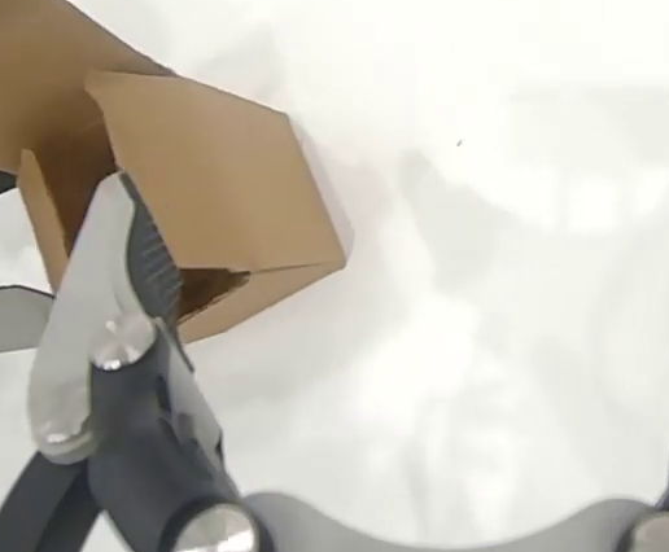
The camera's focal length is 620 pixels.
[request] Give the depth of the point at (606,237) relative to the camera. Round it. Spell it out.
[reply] Nine inches.
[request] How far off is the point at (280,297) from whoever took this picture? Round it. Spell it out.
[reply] Twelve inches.
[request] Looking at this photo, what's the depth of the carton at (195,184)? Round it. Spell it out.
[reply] Nine inches.
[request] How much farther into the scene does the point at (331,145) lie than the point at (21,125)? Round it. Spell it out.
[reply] Three inches.
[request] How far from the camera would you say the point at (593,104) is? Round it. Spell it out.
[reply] Nine inches.
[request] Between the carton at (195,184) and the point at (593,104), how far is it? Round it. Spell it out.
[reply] Six inches.
